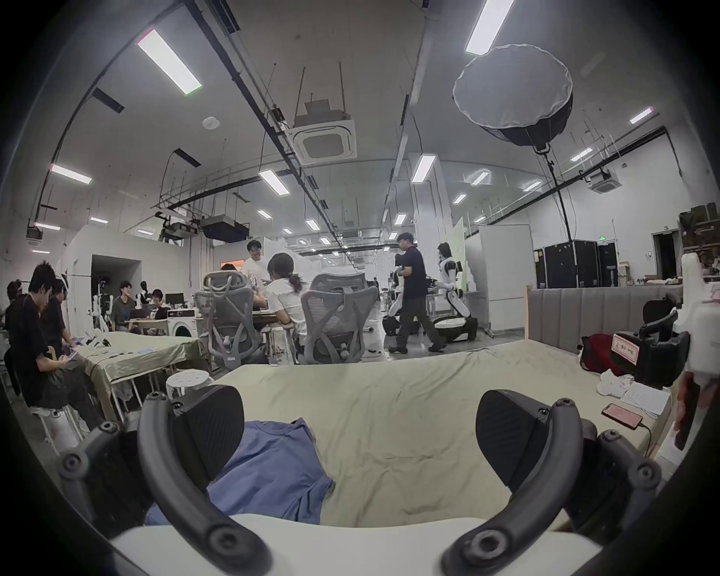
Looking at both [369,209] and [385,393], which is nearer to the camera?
[385,393]

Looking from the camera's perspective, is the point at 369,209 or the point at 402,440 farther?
the point at 369,209

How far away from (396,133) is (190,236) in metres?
7.409

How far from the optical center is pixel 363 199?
27.497 ft

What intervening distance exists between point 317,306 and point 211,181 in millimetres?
7317

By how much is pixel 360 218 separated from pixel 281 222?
3332 mm

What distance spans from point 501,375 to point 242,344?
1753 millimetres

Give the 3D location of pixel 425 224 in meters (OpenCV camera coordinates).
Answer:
(1.970, -1.928, 6.092)

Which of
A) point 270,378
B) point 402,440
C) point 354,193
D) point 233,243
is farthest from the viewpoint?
point 354,193

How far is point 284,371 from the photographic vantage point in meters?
1.138

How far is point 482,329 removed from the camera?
3418mm

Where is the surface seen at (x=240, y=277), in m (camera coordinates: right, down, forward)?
(-0.903, -0.085, 1.447)

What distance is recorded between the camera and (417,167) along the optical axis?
4011mm

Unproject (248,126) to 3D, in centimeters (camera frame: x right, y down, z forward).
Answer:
(-275.7, -398.1, 375.7)

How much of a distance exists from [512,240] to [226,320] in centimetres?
394.6

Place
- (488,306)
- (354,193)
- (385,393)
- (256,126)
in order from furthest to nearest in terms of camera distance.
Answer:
(354,193), (256,126), (488,306), (385,393)

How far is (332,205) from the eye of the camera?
861.4 centimetres

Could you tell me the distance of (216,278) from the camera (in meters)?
1.332

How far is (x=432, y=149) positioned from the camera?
552.8cm

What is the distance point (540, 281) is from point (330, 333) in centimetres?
483.3

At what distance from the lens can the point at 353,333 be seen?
141.7 cm

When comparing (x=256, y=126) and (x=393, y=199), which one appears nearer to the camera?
(x=256, y=126)

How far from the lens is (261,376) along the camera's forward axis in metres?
1.053
